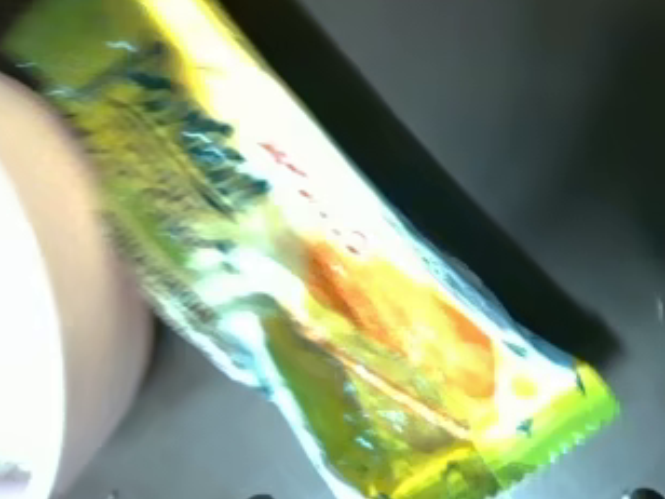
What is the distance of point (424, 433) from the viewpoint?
5.39 inches

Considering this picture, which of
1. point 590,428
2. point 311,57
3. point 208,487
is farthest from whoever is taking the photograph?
point 208,487

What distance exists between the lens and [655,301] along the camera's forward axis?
0.420 feet

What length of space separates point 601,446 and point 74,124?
12.6 cm

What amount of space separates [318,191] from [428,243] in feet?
0.082

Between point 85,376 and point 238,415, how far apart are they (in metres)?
0.043

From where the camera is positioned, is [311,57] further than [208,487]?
No

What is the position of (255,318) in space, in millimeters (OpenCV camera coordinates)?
(-14, 14, 142)

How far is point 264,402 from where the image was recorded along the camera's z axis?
0.531 ft

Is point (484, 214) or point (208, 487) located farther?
point (208, 487)

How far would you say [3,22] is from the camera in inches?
6.59

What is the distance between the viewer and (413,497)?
131 millimetres

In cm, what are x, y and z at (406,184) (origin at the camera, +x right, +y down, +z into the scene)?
(1.6, -1.3, 14.2)

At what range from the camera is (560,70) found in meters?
0.128

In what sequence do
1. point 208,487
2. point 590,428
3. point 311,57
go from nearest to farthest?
point 590,428 < point 311,57 < point 208,487

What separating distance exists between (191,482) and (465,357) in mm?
79

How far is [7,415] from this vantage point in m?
0.176

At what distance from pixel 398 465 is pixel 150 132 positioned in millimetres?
84

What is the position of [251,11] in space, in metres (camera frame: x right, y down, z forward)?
(-0.015, -0.047, 0.148)

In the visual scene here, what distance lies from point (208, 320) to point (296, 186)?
0.032 m

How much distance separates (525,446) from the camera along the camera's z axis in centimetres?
12.9

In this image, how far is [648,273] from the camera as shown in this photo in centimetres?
12.8

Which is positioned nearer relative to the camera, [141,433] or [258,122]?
[258,122]
